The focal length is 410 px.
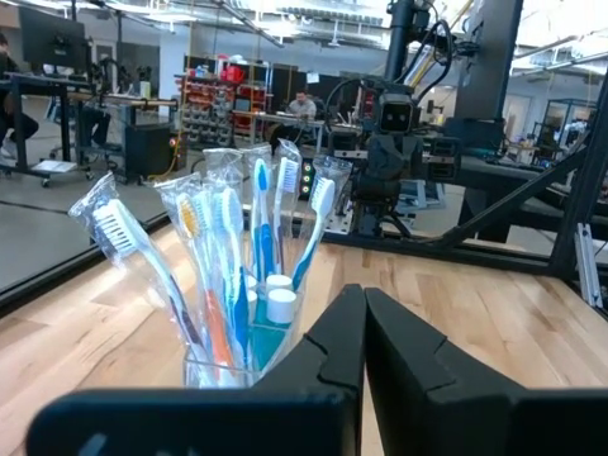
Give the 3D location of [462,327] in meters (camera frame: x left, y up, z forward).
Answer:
(-0.155, -0.097, 0.391)

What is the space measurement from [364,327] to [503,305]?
1.354ft

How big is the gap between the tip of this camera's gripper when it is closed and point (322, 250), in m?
0.41

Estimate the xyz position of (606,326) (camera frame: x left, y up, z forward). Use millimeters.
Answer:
(-319, -104, 412)

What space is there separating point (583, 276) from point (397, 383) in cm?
55.8

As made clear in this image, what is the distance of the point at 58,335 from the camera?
0.34m

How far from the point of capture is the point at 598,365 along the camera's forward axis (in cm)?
35.2

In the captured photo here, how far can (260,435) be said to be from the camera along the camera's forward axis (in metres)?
0.04

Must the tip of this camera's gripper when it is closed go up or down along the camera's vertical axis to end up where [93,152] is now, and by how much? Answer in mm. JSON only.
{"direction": "up", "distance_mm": 631}

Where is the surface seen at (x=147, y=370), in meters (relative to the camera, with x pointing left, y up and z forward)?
(0.116, -0.106, 0.308)

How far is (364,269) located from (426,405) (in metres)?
0.43

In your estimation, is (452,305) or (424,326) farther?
(452,305)

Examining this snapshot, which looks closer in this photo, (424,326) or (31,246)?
(424,326)

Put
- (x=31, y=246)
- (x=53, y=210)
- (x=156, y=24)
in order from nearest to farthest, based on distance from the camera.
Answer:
(x=31, y=246) → (x=53, y=210) → (x=156, y=24)

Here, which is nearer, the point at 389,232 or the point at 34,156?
the point at 389,232

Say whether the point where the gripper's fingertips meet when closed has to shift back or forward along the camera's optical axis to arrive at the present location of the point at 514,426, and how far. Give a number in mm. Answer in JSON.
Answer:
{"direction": "back", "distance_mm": 73}

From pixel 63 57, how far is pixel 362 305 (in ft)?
12.13

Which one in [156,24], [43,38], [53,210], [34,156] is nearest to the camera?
[53,210]

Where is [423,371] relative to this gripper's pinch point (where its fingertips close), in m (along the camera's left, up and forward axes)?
(-0.003, -0.002, -0.046)

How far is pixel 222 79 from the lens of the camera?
366.3 cm

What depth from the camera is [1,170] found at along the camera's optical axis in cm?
300.9

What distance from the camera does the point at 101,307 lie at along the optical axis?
14.66 inches

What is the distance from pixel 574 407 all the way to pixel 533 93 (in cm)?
408.4

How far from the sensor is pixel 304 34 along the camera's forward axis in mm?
3671

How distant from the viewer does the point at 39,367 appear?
0.30 m

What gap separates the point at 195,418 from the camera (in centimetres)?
3.6

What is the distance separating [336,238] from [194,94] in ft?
11.47
